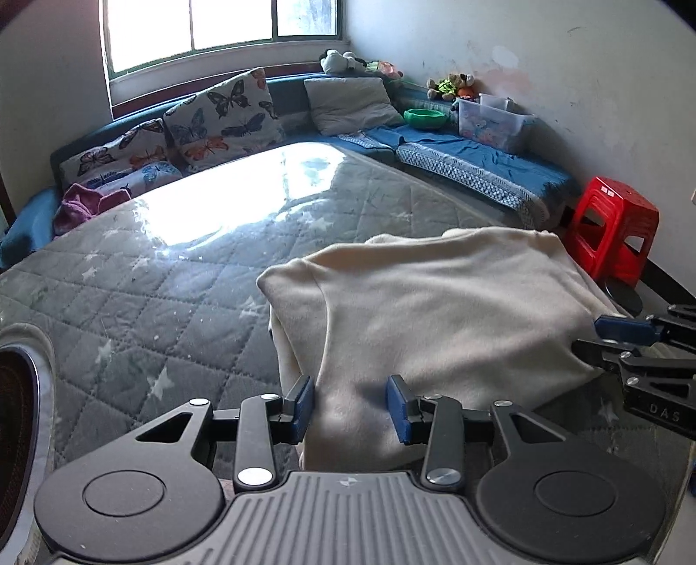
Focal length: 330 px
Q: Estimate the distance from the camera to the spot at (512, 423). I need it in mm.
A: About 81 mm
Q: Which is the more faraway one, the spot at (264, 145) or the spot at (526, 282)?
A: The spot at (264, 145)
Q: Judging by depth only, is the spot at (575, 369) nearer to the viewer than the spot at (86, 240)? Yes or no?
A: Yes
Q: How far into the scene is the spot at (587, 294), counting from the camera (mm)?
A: About 214 mm
